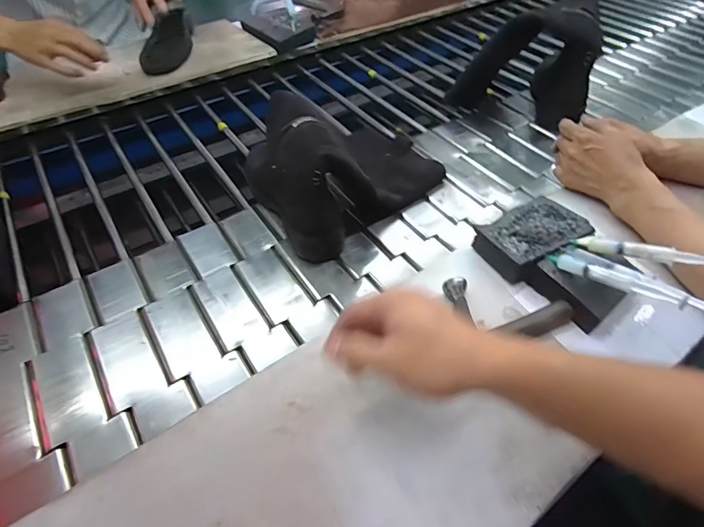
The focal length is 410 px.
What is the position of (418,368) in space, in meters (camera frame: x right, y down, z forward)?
(0.049, 0.076, 0.297)

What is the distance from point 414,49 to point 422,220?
2.182 feet

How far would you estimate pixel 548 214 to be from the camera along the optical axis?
52.3cm

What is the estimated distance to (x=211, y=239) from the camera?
0.623 m

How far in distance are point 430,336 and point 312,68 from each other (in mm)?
885

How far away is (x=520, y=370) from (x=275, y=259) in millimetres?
394

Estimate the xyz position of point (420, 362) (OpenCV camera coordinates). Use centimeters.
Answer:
(5.0, 7.2, 29.9)

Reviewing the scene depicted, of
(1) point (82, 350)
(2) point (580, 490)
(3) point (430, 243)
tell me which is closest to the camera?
(2) point (580, 490)

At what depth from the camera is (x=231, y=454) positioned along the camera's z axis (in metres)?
0.371

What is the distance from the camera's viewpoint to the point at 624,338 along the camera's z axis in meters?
0.437

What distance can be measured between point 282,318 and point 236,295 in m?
0.074

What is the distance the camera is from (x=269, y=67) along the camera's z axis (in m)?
0.995

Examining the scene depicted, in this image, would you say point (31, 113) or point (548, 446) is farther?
point (31, 113)

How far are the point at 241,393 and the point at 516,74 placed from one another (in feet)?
3.088

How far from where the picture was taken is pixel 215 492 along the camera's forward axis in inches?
13.83

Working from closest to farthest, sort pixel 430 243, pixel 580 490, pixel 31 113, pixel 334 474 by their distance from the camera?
pixel 334 474, pixel 580 490, pixel 430 243, pixel 31 113

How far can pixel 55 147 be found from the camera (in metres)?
0.794

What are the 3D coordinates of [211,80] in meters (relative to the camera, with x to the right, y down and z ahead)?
(-0.316, -0.414, 0.949)

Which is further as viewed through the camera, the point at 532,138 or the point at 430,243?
the point at 532,138

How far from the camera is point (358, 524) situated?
0.335 meters

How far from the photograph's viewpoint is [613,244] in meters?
0.454

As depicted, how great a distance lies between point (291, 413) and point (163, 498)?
121 mm

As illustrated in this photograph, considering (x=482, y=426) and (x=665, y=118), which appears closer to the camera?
(x=482, y=426)
